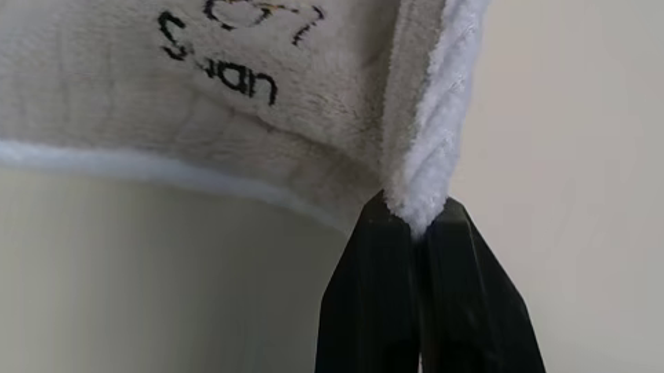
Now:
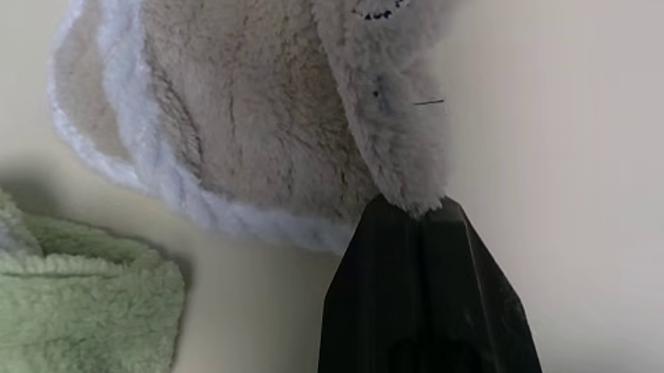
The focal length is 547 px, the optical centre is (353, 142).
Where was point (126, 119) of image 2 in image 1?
out of view
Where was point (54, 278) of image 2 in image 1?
out of view
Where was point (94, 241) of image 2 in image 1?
out of view
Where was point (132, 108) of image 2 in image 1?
out of view
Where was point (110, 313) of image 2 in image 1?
out of view
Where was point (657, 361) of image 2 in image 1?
hidden
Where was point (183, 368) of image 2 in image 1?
out of view
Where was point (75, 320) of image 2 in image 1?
out of view
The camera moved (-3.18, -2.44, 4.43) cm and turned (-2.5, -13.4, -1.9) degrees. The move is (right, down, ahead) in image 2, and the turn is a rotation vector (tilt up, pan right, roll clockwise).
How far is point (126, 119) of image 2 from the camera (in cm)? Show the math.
Same point in image 1: out of view, so can't triangulate
Estimated depth ≈ 13.4 cm
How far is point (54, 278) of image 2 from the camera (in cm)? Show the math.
Same point in image 1: out of view, so can't triangulate
Estimated depth ≈ 11.9 cm
